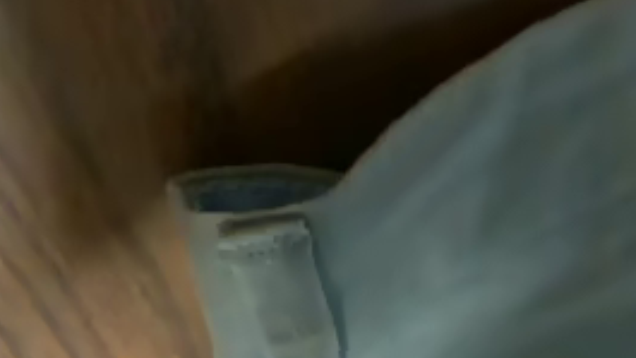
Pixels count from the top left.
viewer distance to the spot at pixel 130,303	12 centimetres
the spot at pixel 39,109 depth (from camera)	10 centimetres
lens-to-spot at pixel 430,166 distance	12 centimetres
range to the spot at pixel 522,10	12 centimetres
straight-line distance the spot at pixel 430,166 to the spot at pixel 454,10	2 centimetres
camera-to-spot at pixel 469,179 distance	12 centimetres
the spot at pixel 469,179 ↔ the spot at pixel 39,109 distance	6 centimetres
